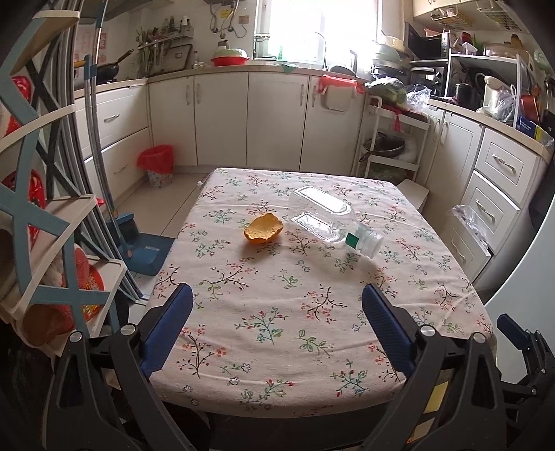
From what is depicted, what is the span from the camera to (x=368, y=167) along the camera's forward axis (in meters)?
1.129

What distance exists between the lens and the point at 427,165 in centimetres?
99.9

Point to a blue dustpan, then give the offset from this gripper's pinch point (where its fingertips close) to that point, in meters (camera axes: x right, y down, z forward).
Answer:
(146, 253), offset (-0.537, 0.082, 0.629)

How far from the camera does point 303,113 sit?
119.6 cm

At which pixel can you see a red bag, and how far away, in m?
[158,163], 1.195 m

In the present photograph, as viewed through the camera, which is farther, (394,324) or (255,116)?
(255,116)

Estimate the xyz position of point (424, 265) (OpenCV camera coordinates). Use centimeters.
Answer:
(24.9, 6.7, 29.3)

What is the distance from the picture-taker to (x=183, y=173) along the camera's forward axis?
147.7 centimetres

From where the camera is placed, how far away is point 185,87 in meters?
1.095

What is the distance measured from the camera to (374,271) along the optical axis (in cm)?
28.4

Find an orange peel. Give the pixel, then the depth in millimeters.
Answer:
[264, 227], 324 millimeters

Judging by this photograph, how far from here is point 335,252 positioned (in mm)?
315

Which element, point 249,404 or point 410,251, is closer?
point 249,404

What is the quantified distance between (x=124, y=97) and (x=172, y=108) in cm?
36.8

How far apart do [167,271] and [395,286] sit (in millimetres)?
314

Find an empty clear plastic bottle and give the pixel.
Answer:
(330, 217)

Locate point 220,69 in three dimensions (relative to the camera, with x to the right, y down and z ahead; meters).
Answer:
(-0.348, -0.966, 1.037)

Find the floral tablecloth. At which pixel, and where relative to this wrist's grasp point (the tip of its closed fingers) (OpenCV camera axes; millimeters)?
(278,312), offset (2, 63, 95)

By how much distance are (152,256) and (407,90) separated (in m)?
1.614

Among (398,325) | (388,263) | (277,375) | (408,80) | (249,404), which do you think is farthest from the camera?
(408,80)

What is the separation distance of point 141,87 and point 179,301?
1.578m

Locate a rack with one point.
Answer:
[52,208]

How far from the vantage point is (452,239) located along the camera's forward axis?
2.444 ft
